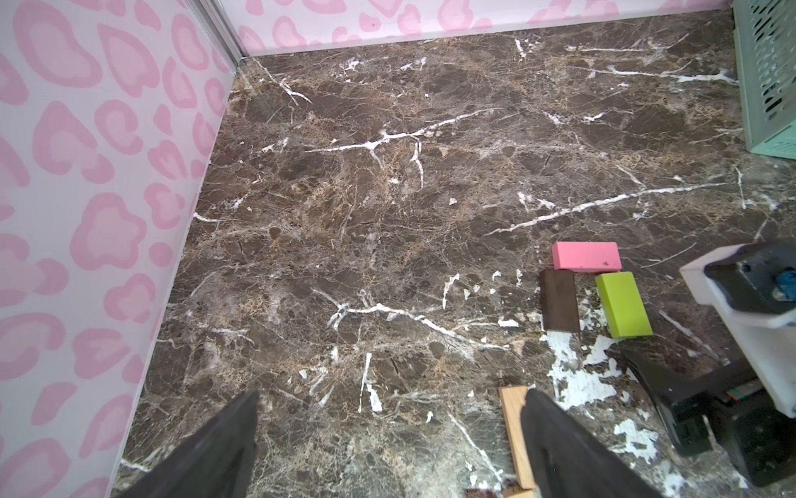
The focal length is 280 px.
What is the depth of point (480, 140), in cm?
38.5
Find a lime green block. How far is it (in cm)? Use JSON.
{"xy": [623, 306], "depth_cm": 27.9}
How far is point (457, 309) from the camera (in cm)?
31.3
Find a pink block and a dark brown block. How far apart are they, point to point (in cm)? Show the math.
Pink block: at (578, 256), depth ≈ 30.1 cm
Dark brown block: at (556, 281), depth ≈ 29.5 cm
Gap across the image ≈ 3.7 cm
Depth gap = 30.1 − 29.5 = 0.6 cm
Straight-line distance = √(gap across the image² + depth gap²) = √(3.7² + 0.6²) = 3.7 cm
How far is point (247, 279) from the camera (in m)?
0.359
